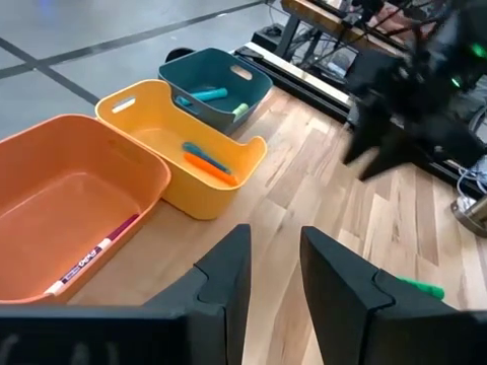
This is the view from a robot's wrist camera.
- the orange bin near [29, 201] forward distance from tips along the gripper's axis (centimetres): 23
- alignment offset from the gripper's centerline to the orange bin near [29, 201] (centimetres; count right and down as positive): [-25, 8]
